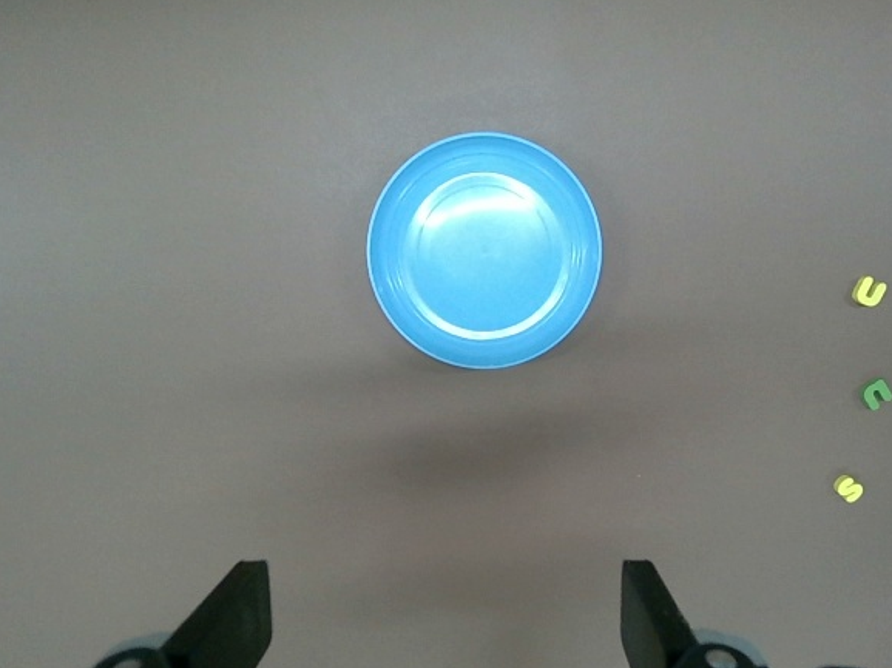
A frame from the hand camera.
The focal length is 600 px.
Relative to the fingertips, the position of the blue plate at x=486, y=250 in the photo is higher.
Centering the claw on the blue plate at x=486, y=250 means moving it 12 millimeters right and 115 millimeters up.
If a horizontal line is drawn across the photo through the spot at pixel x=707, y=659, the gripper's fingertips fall above it.
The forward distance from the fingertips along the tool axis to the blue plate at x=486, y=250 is 368 millimeters.
